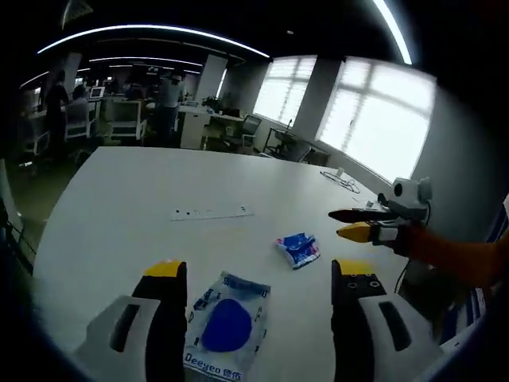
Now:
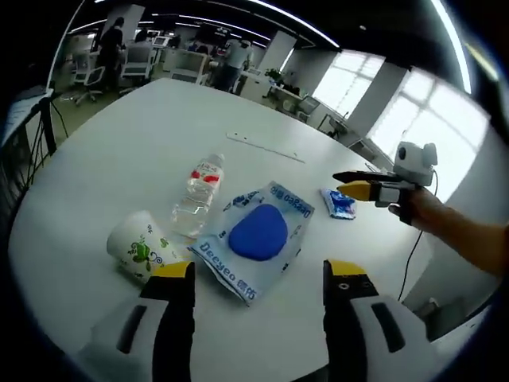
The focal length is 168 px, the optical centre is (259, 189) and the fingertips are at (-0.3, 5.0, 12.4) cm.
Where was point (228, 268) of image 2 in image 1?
[212, 365]
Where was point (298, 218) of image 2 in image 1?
[257, 300]
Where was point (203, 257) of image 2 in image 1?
[189, 366]
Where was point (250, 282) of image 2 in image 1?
[233, 367]
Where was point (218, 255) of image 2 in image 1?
[200, 358]
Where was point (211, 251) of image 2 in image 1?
[194, 358]
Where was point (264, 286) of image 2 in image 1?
[245, 367]
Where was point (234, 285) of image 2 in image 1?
[221, 375]
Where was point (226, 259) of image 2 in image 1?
[208, 359]
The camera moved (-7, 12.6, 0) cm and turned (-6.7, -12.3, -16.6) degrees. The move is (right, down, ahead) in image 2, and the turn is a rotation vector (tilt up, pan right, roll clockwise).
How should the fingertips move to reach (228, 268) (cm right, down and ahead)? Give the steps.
Same point in image 1: (212, 365)
Lens distortion: too large to triangulate
Depth ~ 18.5 cm
Right of the camera ~ -3.8 cm
Down from the camera ~ 9.6 cm
Offset = (right, down, depth) - fingertips = (-3.8, 9.6, 18.5) - (-0.3, 5.0, 12.4) = (-3.5, 4.6, 6.1) cm
Between the fingers? no
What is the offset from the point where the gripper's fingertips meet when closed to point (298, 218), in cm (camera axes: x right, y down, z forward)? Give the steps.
Same point in image 1: (257, 300)
Lens distortion: too large to triangulate
Depth ~ 29.2 cm
Right of the camera ~ 7.0 cm
Down from the camera ~ 5.3 cm
Offset = (right, down, depth) - fingertips = (7.0, 5.3, 29.2) - (-0.3, 5.0, 12.4) = (7.3, 0.3, 16.8) cm
Between the fingers? no
